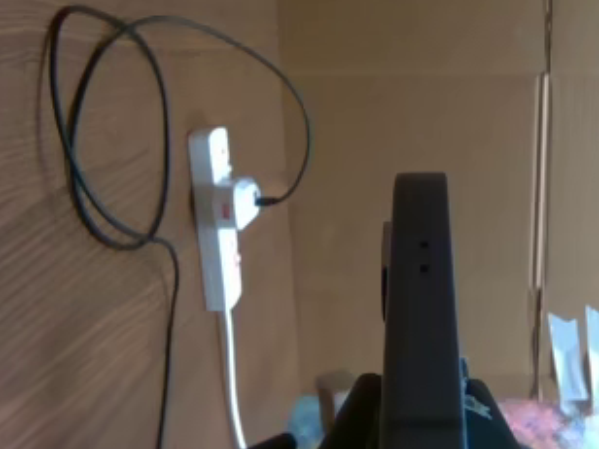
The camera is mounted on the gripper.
the spot at column 119, row 413 z-depth ... 577 mm
the spot at column 417, row 28 camera distance ... 1011 mm
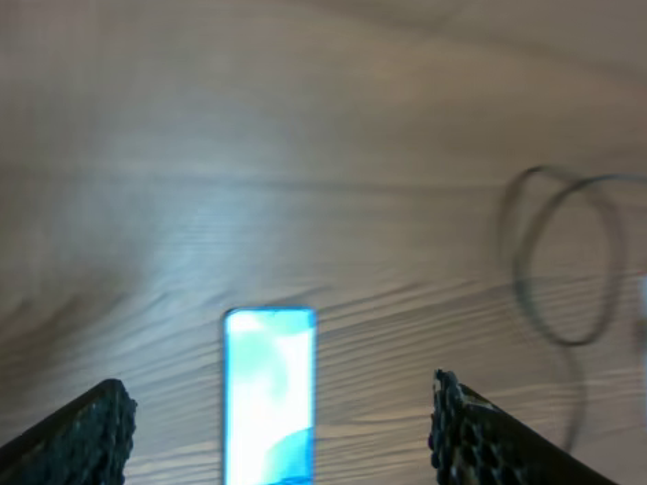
the spot at column 250, row 146 z-depth ... 360 mm
the spot at column 378, row 215 camera distance ... 417 mm
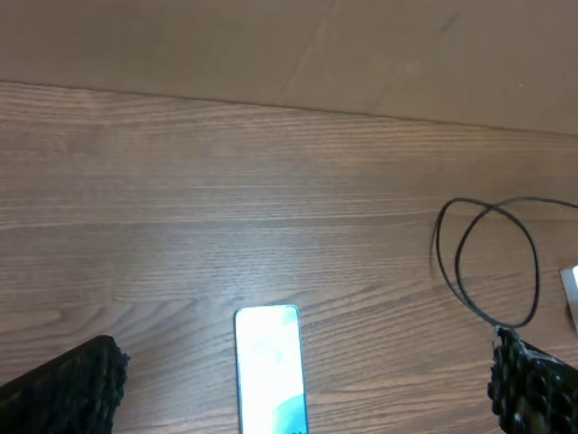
the spot at column 530, row 363 z-depth ... 77 mm
the spot at column 195, row 300 camera distance ... 451 mm
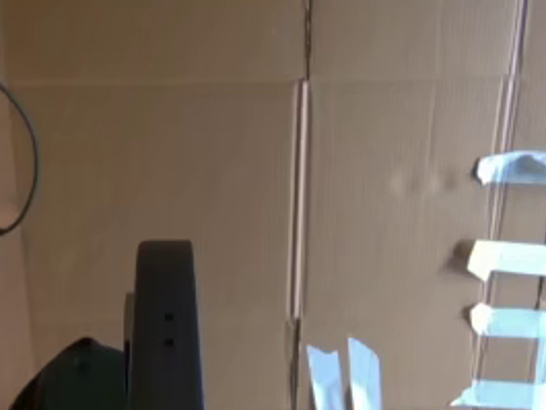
the spot at column 256, row 217 z-depth ... 1066 mm
the spot at column 163, row 75 camera distance ... 1000 mm
